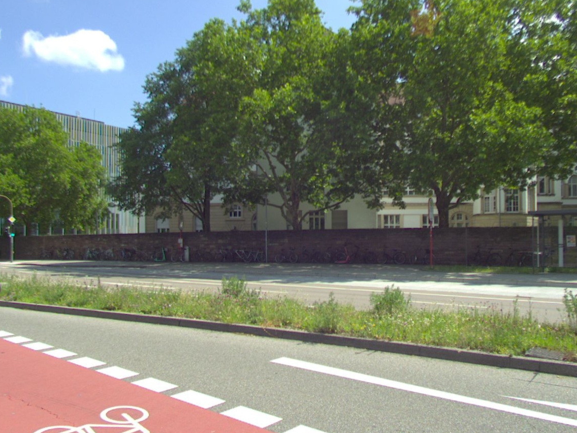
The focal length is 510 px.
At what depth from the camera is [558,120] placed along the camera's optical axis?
91.4 ft

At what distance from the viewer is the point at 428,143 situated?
26334mm

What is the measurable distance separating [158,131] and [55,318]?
1342 inches

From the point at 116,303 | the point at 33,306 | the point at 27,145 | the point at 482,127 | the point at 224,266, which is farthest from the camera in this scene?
the point at 27,145

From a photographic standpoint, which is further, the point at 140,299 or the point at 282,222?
the point at 282,222

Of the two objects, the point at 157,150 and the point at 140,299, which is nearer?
the point at 140,299

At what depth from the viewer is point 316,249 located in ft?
110

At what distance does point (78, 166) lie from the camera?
52.0 m

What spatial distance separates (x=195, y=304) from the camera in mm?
9319

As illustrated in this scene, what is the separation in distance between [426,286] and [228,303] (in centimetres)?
1229

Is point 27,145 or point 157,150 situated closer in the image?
point 157,150

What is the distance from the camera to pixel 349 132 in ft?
83.2

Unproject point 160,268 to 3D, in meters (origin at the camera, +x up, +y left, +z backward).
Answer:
(-3.34, 8.48, -33.33)

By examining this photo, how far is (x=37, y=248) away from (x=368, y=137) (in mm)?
37962

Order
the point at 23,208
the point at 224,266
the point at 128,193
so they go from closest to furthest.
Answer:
the point at 224,266, the point at 128,193, the point at 23,208

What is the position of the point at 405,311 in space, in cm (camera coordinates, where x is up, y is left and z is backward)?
(-147, -186, -804)

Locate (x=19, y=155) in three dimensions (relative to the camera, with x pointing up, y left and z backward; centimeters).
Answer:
(598, 2729, -5119)

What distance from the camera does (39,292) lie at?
38.0ft

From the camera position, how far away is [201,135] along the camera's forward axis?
32.9 meters

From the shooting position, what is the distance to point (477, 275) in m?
21.4

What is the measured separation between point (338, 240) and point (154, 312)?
24781mm

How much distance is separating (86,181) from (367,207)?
32540mm

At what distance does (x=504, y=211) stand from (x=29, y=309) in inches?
2098
